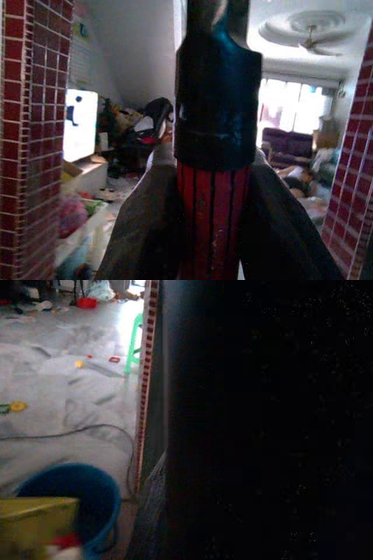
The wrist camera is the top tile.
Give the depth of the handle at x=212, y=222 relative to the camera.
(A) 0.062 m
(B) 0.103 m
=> A
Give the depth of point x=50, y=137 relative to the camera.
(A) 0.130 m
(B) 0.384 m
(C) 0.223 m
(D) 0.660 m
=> D
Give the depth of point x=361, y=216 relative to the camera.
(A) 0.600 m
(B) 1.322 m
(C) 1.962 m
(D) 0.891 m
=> A
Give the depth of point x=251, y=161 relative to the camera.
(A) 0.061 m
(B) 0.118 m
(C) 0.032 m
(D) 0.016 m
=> A
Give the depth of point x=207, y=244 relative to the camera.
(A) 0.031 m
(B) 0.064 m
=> B
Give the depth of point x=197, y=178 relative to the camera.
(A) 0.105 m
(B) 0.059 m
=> B
